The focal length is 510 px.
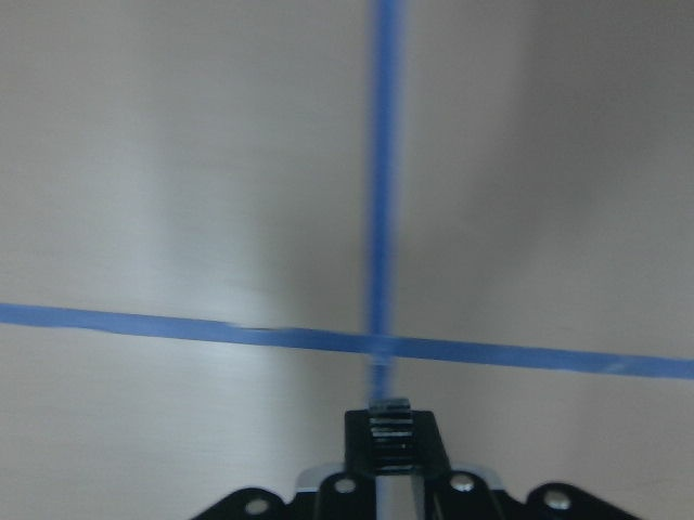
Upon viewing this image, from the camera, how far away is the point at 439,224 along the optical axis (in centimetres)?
20.7

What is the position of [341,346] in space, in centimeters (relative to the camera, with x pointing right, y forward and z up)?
(-0.7, 22.9, -3.9)

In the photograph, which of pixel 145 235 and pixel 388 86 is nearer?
pixel 388 86

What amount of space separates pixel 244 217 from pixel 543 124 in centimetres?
12.3

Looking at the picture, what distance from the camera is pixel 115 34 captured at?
0.19 meters

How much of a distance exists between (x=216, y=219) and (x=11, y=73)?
93 millimetres

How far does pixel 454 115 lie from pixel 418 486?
13.1 centimetres

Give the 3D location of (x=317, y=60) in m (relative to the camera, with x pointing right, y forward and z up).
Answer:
(-0.014, 0.187, 0.073)

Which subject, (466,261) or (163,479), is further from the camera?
(163,479)

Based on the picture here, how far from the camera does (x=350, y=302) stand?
22.1 centimetres

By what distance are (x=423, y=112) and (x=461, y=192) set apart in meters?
0.04

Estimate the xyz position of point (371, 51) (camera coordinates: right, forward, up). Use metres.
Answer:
(0.006, 0.185, 0.076)

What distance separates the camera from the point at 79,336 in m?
0.23

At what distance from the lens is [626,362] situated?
0.23m

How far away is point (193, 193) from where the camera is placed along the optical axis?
20.7 cm

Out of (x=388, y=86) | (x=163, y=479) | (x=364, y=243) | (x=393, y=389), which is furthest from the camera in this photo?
(x=163, y=479)

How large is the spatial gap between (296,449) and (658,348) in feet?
0.57

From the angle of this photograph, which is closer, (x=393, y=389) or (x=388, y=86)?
(x=388, y=86)

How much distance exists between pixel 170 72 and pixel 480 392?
188 millimetres

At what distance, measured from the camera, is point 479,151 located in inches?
7.73

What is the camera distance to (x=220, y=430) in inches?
9.71

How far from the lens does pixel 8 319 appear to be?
0.755ft

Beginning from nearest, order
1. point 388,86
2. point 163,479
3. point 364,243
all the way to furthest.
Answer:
point 388,86
point 364,243
point 163,479
